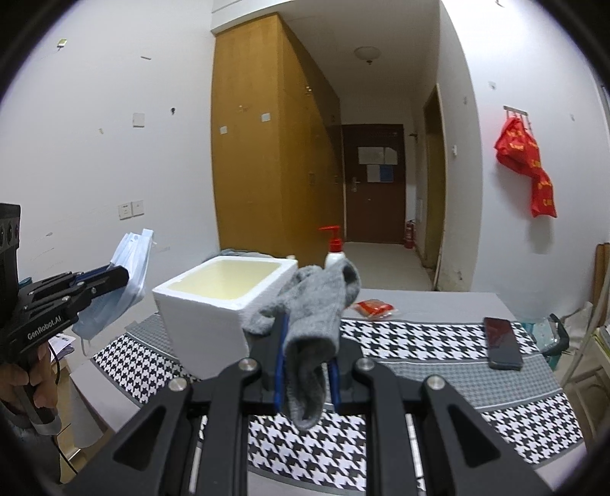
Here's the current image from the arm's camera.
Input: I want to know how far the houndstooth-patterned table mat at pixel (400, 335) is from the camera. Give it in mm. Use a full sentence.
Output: The z-distance from the camera to the houndstooth-patterned table mat at pixel (400, 335) is 420 mm.
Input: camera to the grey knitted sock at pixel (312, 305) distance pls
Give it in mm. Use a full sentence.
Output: Looking through the camera, the grey knitted sock at pixel (312, 305) is about 91 mm away.
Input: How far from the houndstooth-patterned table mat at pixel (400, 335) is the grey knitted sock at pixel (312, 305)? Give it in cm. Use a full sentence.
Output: The vector from the grey knitted sock at pixel (312, 305) to the houndstooth-patterned table mat at pixel (400, 335) has a length of 40.1 cm.
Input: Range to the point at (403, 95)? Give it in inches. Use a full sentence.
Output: The distance from the camera to the point at (403, 95) is 114.1 in.
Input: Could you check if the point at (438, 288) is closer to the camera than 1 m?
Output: No
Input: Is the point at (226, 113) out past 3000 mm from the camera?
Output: No
